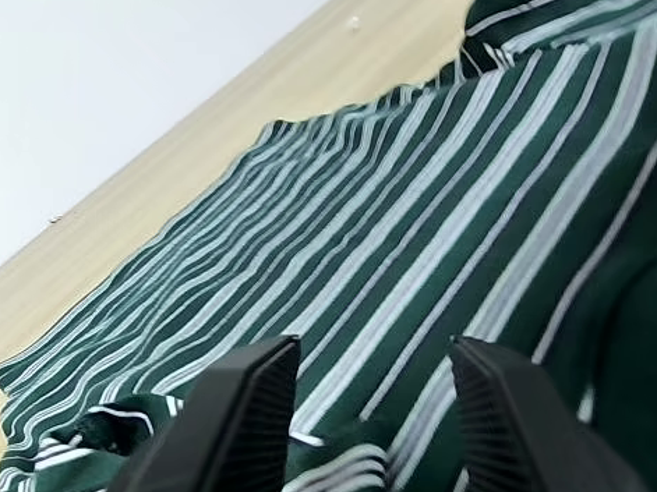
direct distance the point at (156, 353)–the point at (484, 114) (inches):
8.8
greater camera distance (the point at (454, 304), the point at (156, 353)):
point at (156, 353)
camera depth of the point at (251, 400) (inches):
2.7
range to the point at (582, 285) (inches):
4.9
